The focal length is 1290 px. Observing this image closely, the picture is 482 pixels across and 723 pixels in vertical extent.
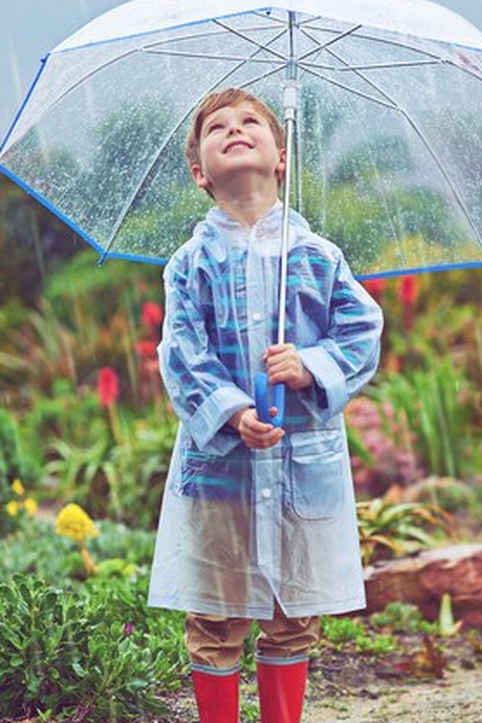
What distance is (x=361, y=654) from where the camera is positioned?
17.7 feet

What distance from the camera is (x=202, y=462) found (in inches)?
138

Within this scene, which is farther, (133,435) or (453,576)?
(133,435)

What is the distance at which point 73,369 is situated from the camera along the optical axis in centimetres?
1247

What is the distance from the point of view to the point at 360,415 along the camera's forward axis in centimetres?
885

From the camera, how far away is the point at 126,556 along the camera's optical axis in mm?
6955

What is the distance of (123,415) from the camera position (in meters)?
10.7

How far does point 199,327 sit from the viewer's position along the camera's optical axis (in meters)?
3.50

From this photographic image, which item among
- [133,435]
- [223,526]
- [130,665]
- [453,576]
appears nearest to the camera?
[223,526]

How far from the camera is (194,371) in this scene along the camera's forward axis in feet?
11.2

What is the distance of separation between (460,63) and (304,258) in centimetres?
78

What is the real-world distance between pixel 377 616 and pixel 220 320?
105 inches

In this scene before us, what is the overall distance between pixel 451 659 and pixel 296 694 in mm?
1997

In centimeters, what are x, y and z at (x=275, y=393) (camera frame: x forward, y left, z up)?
(335, -9, -8)

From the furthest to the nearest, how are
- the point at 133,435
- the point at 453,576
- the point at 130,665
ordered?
the point at 133,435 → the point at 453,576 → the point at 130,665

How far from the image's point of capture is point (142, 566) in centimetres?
654

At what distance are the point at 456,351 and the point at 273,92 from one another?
6627 mm

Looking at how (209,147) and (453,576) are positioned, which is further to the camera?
(453,576)

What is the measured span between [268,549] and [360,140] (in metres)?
1.41

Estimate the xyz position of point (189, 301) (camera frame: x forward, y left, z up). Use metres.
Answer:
(3.53, 0.14, 0.16)

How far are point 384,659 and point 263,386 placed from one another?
2419 millimetres

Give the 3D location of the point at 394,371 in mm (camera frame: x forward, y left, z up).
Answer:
(10222, -1224, -76)

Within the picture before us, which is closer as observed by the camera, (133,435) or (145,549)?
(145,549)
